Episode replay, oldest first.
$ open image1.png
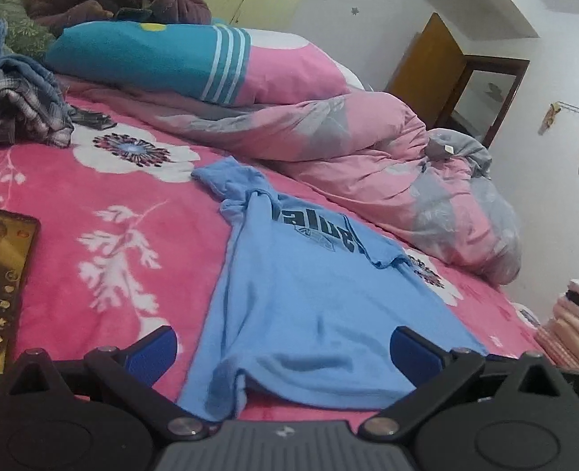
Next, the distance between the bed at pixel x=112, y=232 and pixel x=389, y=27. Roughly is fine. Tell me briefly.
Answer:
Approximately 299 centimeters.
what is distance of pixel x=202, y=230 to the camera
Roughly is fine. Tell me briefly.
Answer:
About 35 centimeters from the camera.
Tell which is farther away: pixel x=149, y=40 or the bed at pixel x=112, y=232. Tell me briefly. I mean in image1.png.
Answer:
Pixel x=149, y=40, it's more distant.
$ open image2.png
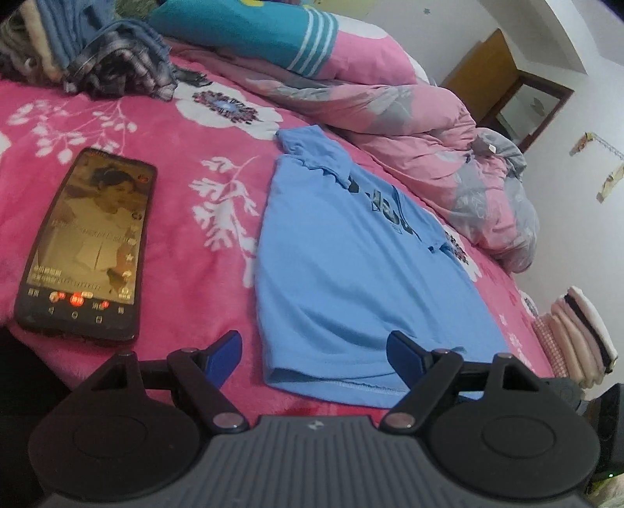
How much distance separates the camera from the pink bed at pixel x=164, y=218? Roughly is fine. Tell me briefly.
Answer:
20 centimeters.
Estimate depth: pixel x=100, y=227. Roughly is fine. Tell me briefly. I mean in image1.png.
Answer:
Pixel x=100, y=227 sits about 25 centimeters away.
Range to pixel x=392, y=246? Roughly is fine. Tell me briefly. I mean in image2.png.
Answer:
Estimated at 41 centimeters.
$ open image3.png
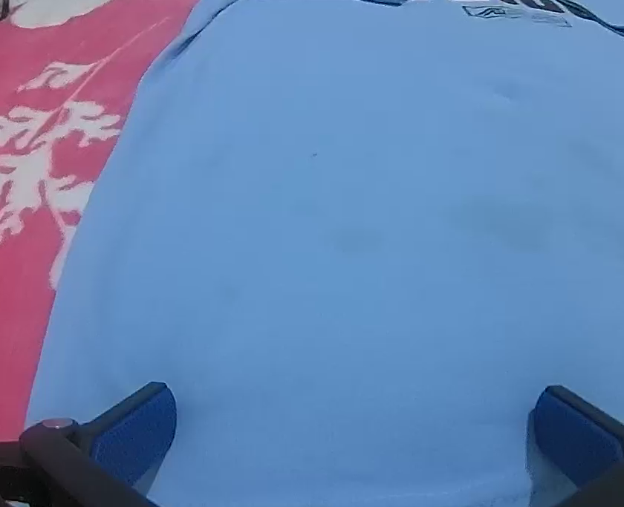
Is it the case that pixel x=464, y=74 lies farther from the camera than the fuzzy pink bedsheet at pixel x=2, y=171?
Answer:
Yep
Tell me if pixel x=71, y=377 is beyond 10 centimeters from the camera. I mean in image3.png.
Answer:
Yep
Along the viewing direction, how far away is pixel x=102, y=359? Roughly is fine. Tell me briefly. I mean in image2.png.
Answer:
I'd estimate 12 centimeters.
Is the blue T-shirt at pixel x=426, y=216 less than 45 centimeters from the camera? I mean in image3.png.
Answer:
Yep
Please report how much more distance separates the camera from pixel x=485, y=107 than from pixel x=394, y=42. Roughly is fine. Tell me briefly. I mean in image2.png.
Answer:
About 169 centimeters.
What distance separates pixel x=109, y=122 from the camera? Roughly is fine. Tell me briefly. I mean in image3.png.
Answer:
Roughly 24 centimeters from the viewpoint.
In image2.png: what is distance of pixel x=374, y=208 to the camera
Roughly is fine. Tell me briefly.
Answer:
Approximately 45 centimeters.
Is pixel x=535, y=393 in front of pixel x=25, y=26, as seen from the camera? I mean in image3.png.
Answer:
Yep
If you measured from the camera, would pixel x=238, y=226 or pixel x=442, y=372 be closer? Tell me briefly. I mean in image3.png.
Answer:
Looks like pixel x=442, y=372.
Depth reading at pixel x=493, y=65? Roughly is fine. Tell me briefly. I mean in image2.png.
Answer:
Depth: 188 centimeters.
